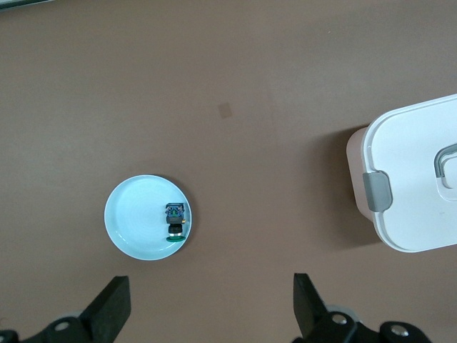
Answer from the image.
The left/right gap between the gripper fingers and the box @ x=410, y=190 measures 291 mm right.
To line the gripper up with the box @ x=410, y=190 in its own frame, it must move 14 mm up.
